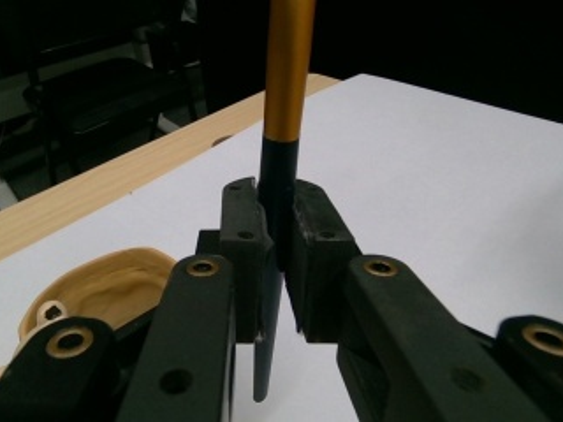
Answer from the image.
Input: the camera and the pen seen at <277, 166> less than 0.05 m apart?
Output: No
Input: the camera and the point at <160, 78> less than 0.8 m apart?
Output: No
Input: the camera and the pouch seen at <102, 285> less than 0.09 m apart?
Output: No
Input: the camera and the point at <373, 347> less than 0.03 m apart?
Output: No
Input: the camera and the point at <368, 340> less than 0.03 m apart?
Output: No
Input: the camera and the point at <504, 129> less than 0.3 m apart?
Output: No
